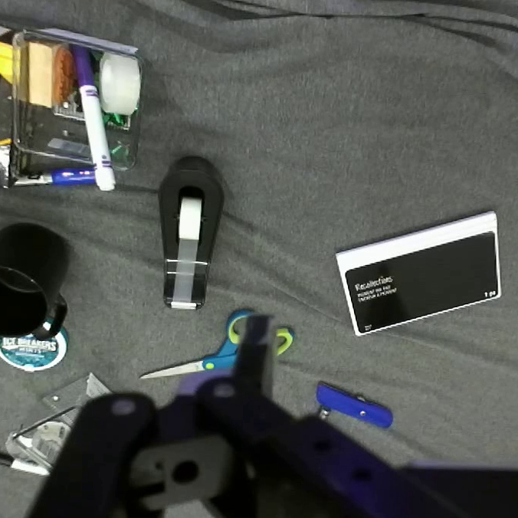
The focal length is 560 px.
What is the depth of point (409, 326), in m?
0.75
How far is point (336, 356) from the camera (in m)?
0.76
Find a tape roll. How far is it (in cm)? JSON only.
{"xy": [117, 66], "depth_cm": 47.8}
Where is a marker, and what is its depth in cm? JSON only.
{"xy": [83, 66], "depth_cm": 49.5}
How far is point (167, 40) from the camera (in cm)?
52.6
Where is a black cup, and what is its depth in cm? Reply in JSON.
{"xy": [8, 286], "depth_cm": 58.4}
